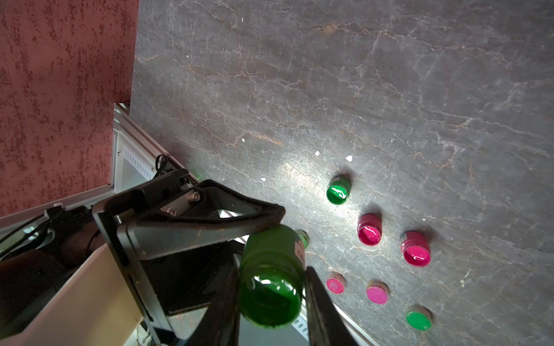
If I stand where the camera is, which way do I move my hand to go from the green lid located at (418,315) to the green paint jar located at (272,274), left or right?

left

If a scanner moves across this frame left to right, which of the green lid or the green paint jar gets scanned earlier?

the green paint jar

